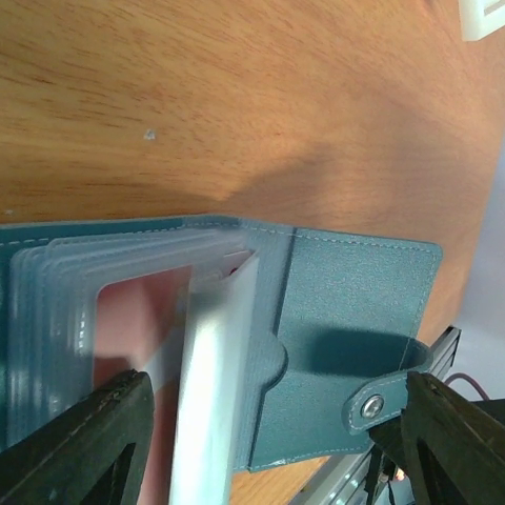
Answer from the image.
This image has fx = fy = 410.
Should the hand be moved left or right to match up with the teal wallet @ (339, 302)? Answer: Hmm, right.
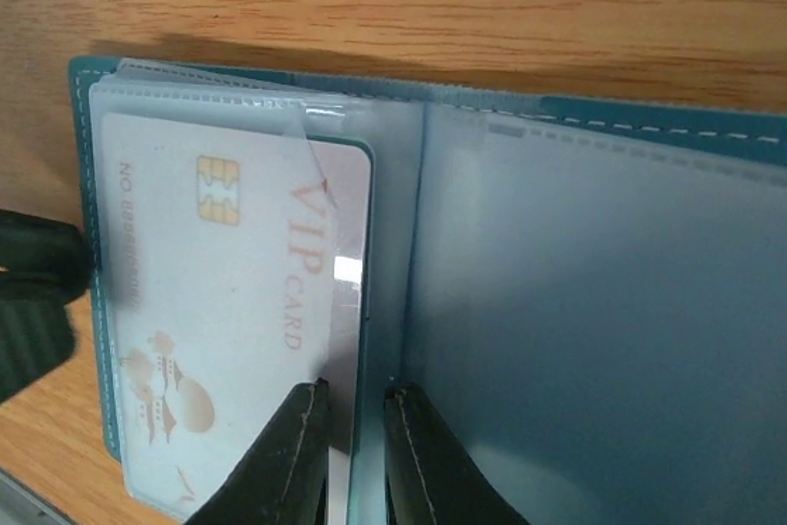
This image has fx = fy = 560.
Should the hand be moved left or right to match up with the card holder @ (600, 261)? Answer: Hmm, right.
